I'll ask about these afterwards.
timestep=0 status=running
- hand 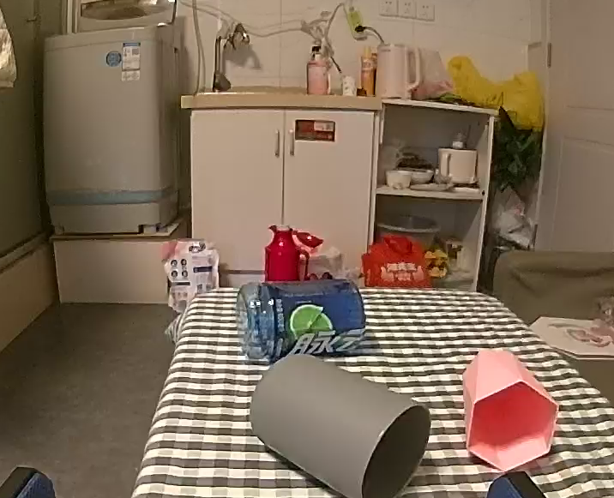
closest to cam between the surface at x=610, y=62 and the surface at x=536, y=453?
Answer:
Closer: the surface at x=536, y=453
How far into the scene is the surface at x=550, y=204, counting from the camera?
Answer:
2.15 m from the camera.
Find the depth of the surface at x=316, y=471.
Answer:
Approximately 0.29 m.
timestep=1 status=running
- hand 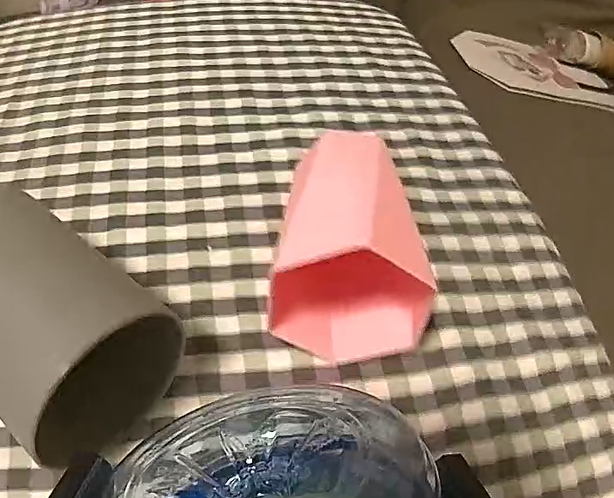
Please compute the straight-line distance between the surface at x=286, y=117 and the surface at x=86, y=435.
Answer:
I'd say 0.23 m.
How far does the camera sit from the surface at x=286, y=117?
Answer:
About 0.33 m from the camera.
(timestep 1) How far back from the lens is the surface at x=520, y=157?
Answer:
Estimated at 0.70 m.
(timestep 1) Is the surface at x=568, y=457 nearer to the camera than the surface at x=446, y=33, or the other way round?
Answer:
That's the surface at x=568, y=457.
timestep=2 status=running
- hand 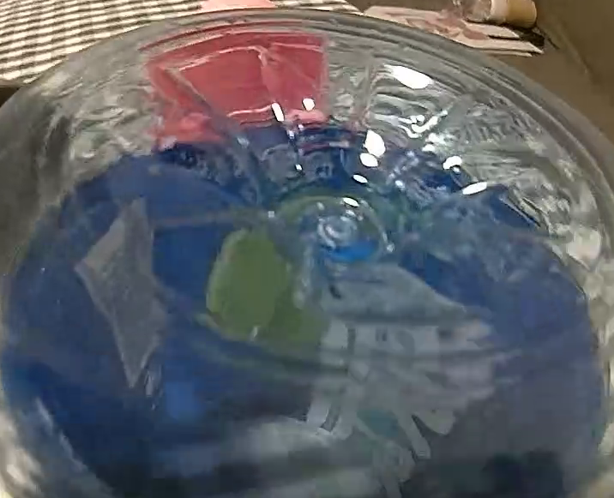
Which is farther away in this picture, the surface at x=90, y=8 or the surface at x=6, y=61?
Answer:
My answer is the surface at x=90, y=8.
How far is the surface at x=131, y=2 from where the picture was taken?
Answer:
Maybe 0.37 m.
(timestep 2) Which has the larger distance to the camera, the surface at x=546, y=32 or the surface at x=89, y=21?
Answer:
Looks like the surface at x=546, y=32.
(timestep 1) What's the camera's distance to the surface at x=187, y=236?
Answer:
Roughly 0.26 m from the viewpoint.
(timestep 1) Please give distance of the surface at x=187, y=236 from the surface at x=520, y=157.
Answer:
Around 0.58 m.
